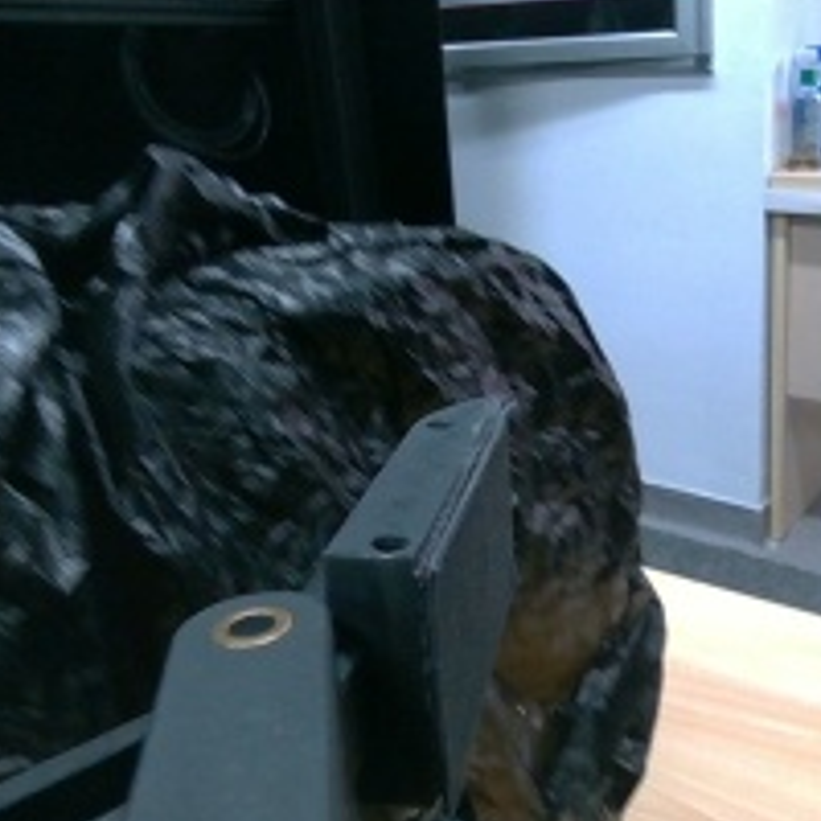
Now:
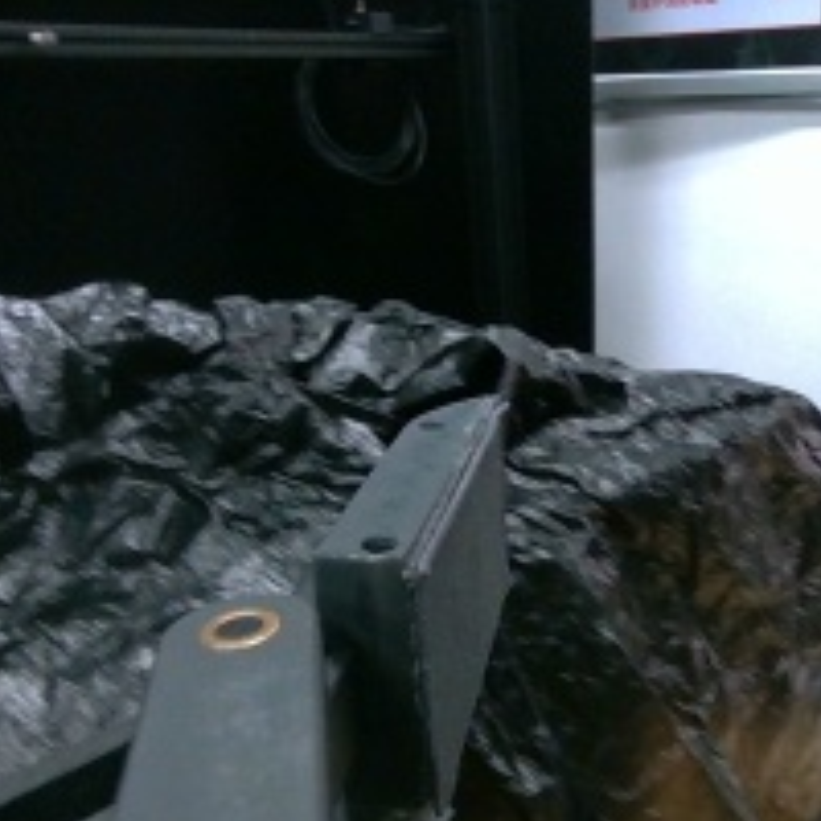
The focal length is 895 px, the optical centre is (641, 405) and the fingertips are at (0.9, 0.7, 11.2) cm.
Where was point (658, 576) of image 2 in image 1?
[357, 397]
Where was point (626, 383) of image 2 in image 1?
[329, 226]
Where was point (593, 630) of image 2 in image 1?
[262, 422]
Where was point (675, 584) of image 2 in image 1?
[376, 406]
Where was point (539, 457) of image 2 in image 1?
[219, 277]
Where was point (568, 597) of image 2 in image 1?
[232, 391]
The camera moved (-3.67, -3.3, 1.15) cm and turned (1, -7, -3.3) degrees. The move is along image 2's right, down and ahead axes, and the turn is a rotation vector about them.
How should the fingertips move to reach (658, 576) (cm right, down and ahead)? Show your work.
In image 1: (357, 397)
Lens distortion: small
Without the rotation = (357, 397) rotated by (-1, 7, 3.3) degrees = (474, 400)
Disparity in x = 474 − 658 = -184 px
Pixels from centre = 474 − 641 = -167 px
Depth = (focal length × move right − pixels from centre × move ahead) / disparity = (895 × (-3.67) − (-167) × 1.15) / (-184) = (-3284.65 − (-192.05)) / (-184) = -3092.6 / (-184) = 16.8 cm
Right of the camera = (x − centre x) × depth / focal length = (658 − 641) × 16.8 / 895 = 0.3 cm
Down from the camera = (y − centre y) × depth / focal length = (576 − 405) × 16.8 / 895 = 3.2 cm
Offset = (right, down, depth) − fingertips = (0.3, 3.2, 16.8) − (0.9, 0.7, 11.2) = (-0.6, 2.5, 5.6) cm
Between the fingers? no
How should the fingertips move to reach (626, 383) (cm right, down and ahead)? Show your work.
In image 1: (329, 226)
Lens distortion: small
Without the rotation = (329, 226) rotated by (-1, 7, 3.3) degrees = (458, 234)
Disparity in x = 458 − 626 = -168 px
Pixels from centre = 458 − 641 = -183 px
Depth = (focal length × move right − pixels from centre × move ahead) / disparity = (895 × (-3.67) − (-183) × 1.15) / (-168) = (-3284.65 − (-210.45)) / (-168) = -3074.2 / (-168) = 18.3 cm
Right of the camera = (x − centre x) × depth / focal length = (626 − 641) × 18.3 / 895 = -0.3 cm
Down from the camera = (y − centre y) × depth / focal length = (383 − 405) × 18.3 / 895 = -0.4 cm
Offset = (right, down, depth) − fingertips = (-0.3, -0.4, 18.3) − (0.9, 0.7, 11.2) = (-1.2, -1.1, 7.1) cm
Between the fingers? no
